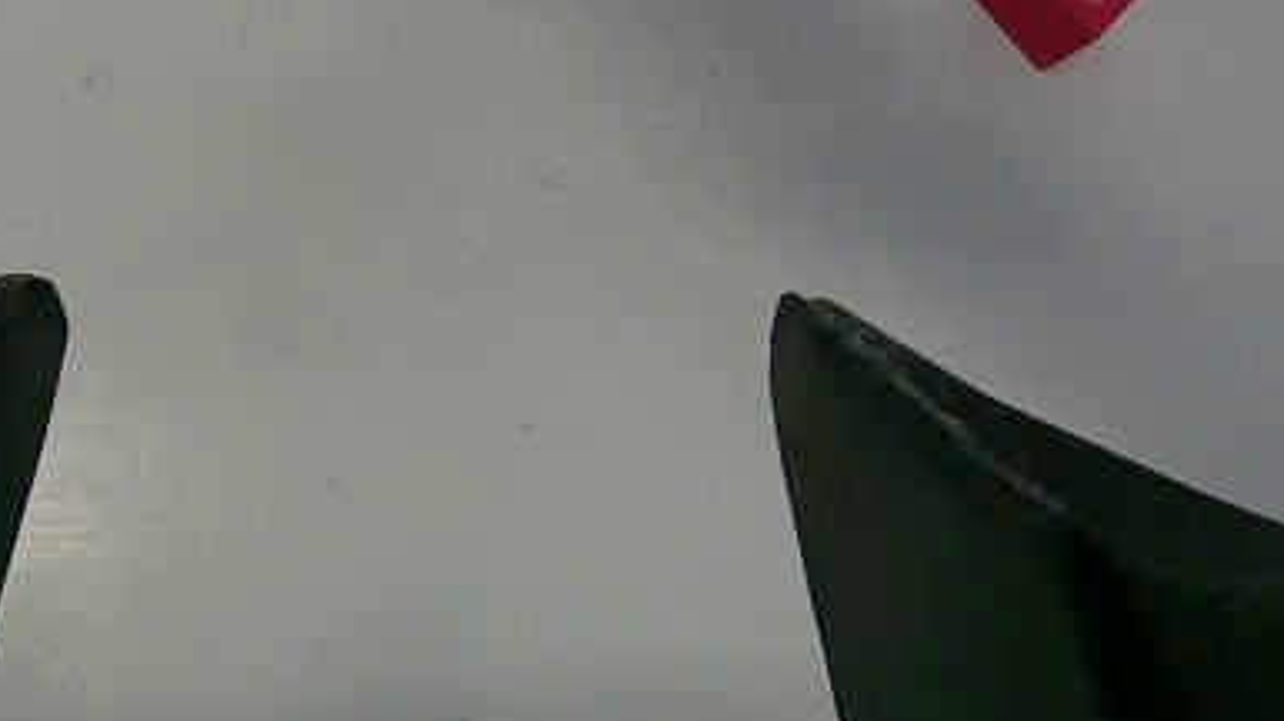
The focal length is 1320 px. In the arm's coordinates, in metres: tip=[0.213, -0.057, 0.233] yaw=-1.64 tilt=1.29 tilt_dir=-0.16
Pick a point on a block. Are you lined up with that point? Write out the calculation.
Block: pixel (1055, 8)
Spot straight below the gripper: (182, 540)
Gap right in the picture: about 0.294 m
Gap up in the picture: about 0.196 m
Picture right, in the arm's axes = (cos(yaw), sin(yaw)) = (cos(-1.64), sin(-1.64)) = (-0.069, -0.998)
Picture up, in the arm's axes = (-sin(yaw), cos(yaw)) = (0.998, -0.069)
Move = gap right * picture right + gap up * picture up = 0.294 * (-0.069, -0.998) + 0.196 * (0.998, -0.069) = (0.175, -0.307) m
New position = tip + move = (0.213, -0.057) + (0.175, -0.307) = (0.388, -0.364) m
Length of the move = sqrt(0.175^2 + (-0.307)^2) = 0.353 m
Lined up (within 0.02 m)? 0.353 >= 0.02, so no
